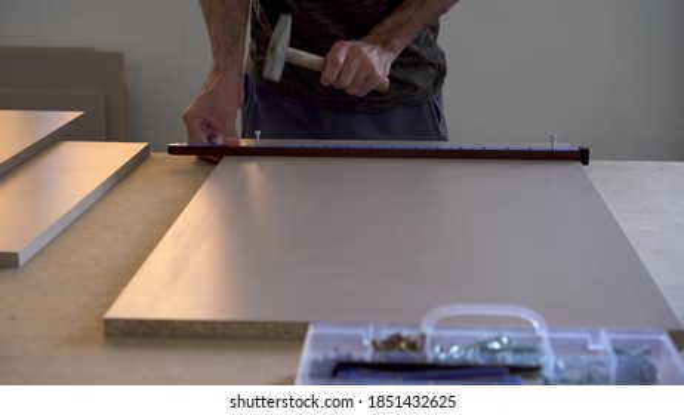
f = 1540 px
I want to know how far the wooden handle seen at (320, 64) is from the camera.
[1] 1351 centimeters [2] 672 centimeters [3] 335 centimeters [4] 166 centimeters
3
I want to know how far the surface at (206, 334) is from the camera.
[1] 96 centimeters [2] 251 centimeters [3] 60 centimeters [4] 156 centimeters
2
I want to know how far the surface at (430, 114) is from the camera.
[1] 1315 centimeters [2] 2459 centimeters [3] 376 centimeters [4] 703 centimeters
3
